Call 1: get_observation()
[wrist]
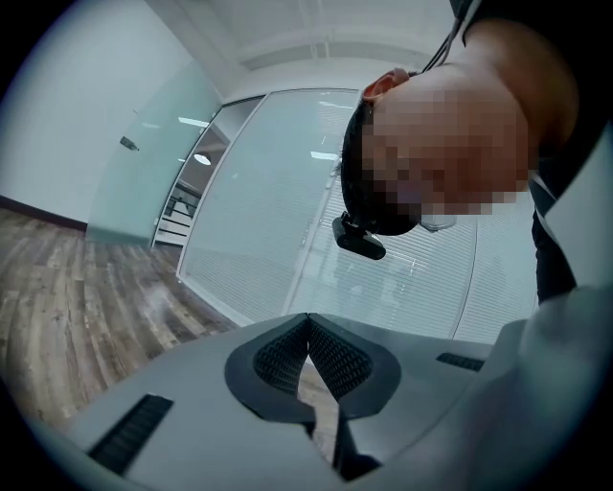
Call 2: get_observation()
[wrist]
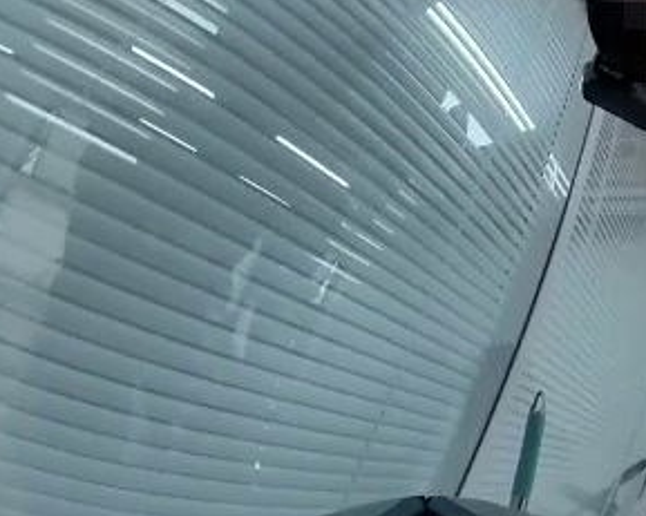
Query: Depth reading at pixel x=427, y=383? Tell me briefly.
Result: Maybe 34.4 cm.
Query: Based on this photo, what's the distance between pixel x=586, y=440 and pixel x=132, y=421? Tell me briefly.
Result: Roughly 89.0 cm in a straight line.
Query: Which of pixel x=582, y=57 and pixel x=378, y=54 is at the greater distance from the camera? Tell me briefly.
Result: Pixel x=582, y=57 is more distant.
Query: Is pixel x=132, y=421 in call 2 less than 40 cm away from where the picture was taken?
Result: Yes.
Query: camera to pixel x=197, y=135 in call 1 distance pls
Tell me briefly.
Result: Pixel x=197, y=135 in call 1 sits about 142.7 cm away.
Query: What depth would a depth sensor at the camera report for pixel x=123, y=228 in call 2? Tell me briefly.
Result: 23.4 cm or so.
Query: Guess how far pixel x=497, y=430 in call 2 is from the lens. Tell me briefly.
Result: I'd estimate 37.7 cm.
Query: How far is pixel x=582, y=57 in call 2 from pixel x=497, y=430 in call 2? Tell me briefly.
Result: roughly 66.2 cm
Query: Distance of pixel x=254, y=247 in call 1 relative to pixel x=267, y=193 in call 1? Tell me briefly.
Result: Just about 39.7 cm.
